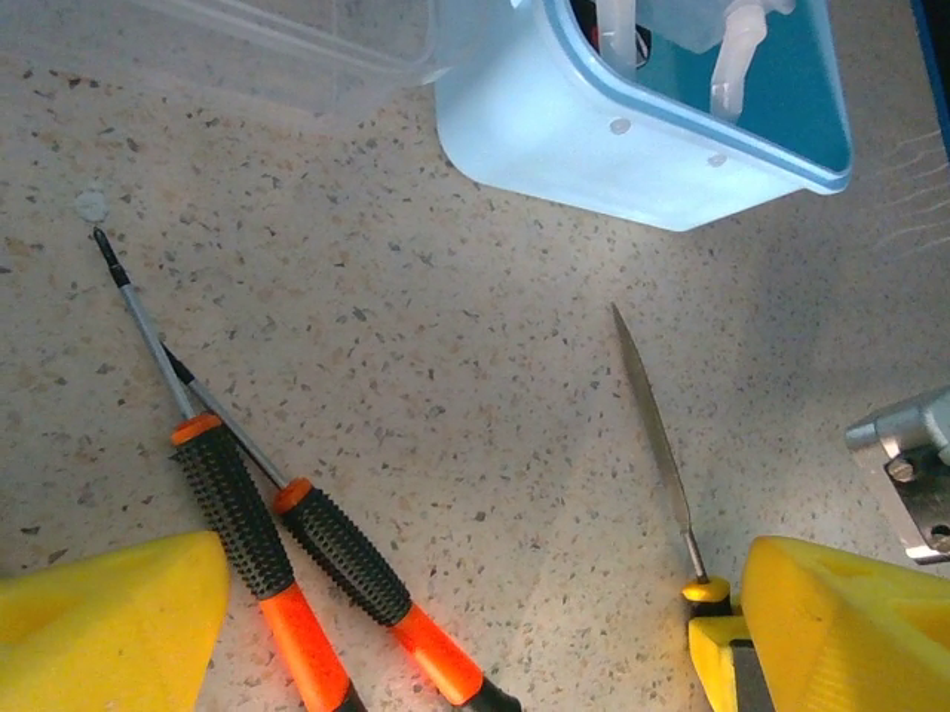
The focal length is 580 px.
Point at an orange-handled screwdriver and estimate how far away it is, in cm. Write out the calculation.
Location: (223, 485)
Opposite edges: (192, 488), (242, 463)
Apparent size = √((242 - 192)² + (488 - 463)²) = 56 px
Real size ≈ 1.3 cm
Depth = focal length × real size / apparent size = 580 × 1.3 / 56 = 13.5 cm
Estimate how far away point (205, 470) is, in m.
0.13
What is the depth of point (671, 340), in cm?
25.3
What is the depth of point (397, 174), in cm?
19.0
